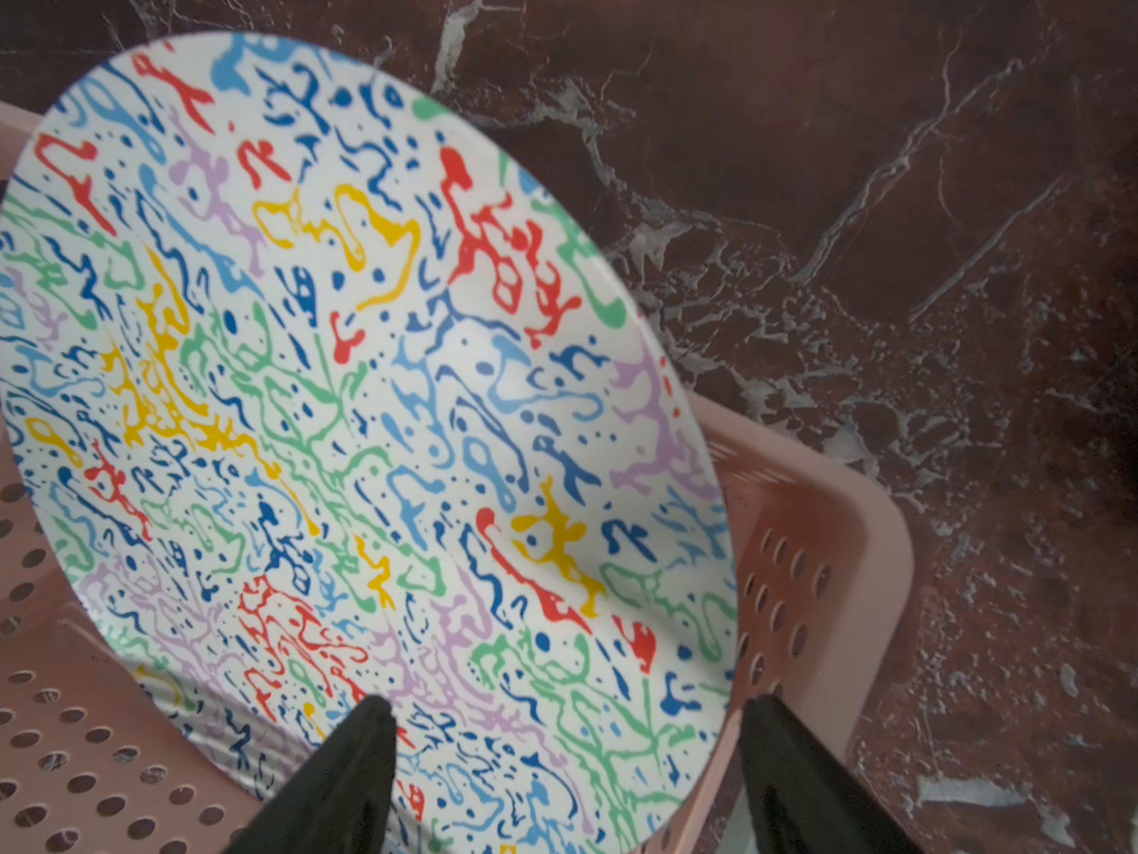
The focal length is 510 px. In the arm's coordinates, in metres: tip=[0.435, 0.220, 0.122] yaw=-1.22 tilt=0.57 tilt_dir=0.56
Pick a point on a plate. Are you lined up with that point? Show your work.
Plate: pixel (354, 411)
Spot straight below the gripper: (588, 652)
Offset right in the picture: about -0.062 m
Offset up in the picture: about 0.059 m
Picture right, in the arm's axes = (cos(yaw), sin(yaw)) = (cos(-1.22), sin(-1.22)) = (0.344, -0.939)
Picture up, in the arm's axes = (-sin(yaw), cos(yaw)) = (0.939, 0.344)
Move = offset right * picture right + offset up * picture up = -0.062 * (0.344, -0.939) + 0.059 * (0.939, 0.344) = (0.034, 0.079) m
Goal = tip + move = (0.435, 0.220) + (0.034, 0.079) = (0.469, 0.299) m
Length of the move = sqrt(0.034^2 + 0.079^2) = 0.086 m
Lined up (within 0.02 m)? 0.086 >= 0.02, so no
